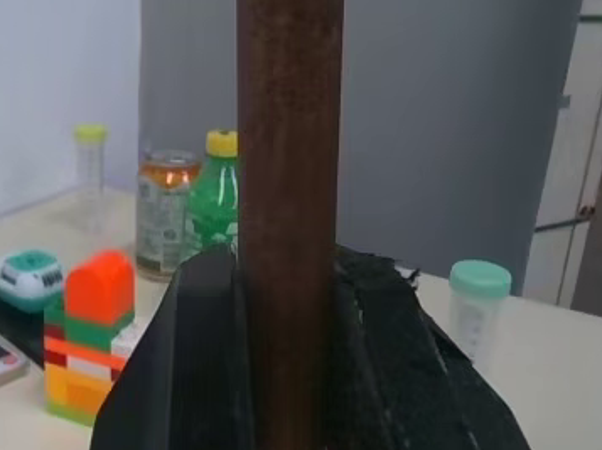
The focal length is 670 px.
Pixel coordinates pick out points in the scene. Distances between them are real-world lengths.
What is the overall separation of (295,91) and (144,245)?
1.761 ft

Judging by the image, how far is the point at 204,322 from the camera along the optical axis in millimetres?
74

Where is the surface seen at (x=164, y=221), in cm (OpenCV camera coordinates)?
(-12.0, -0.3, 57.8)

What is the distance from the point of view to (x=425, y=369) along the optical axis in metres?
0.070

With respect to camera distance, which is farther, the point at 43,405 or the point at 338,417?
the point at 43,405

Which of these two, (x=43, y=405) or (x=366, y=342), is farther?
(x=43, y=405)

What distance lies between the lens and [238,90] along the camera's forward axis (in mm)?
79

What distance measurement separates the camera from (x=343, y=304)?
81 mm

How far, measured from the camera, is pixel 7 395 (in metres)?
0.425

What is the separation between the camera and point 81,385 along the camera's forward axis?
400mm

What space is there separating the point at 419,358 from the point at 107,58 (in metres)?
0.826

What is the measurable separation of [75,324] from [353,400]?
34.7cm

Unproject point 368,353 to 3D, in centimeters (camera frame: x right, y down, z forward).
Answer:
(0.7, 1.3, 7.1)

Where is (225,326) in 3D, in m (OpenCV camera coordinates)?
(-0.009, 0.011, 0.074)

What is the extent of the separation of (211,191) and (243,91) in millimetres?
441

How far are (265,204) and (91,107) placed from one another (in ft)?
2.612

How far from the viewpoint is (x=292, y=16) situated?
74 mm

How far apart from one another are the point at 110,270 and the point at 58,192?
0.459m

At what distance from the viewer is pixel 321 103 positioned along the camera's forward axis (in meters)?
0.077

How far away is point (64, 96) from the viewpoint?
77.1 centimetres

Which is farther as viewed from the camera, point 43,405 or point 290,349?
point 43,405
